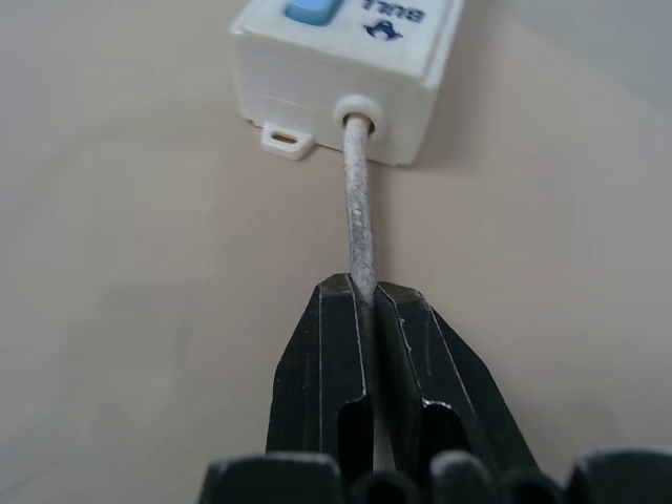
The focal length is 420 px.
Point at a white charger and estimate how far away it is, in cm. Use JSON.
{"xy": [320, 62], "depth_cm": 12.2}
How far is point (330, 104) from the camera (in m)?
0.13
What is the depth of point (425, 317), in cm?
7.4
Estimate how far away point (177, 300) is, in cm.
12.1
